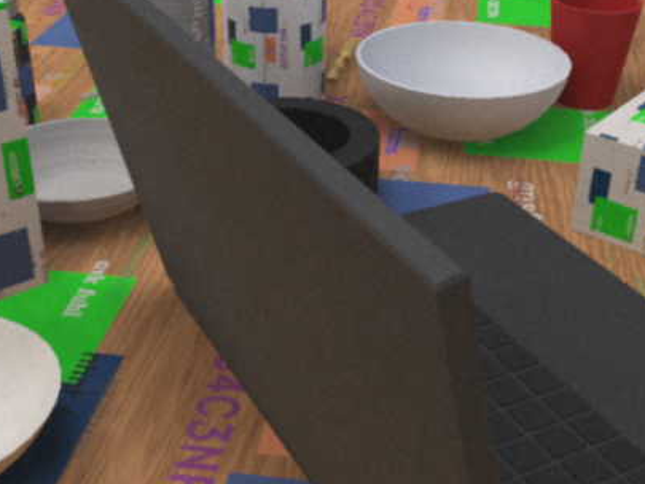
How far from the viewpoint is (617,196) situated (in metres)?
0.59

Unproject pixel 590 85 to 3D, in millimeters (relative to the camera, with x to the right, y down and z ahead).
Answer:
(200, -117, 765)

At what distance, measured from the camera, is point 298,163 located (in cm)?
24.9

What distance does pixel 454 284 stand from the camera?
8.00 inches

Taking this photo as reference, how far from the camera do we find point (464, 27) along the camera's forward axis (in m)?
0.79

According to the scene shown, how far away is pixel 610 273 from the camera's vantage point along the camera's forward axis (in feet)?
1.82

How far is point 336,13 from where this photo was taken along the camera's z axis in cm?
96.5

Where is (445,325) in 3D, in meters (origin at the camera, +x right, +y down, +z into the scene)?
(0.025, 0.017, 0.207)

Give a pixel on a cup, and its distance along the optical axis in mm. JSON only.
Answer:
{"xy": [593, 40], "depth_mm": 743}

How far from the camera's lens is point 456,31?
0.80 meters

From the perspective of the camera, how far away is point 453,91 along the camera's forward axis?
789 millimetres

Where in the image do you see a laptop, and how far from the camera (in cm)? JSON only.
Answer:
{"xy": [392, 386], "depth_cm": 25.8}
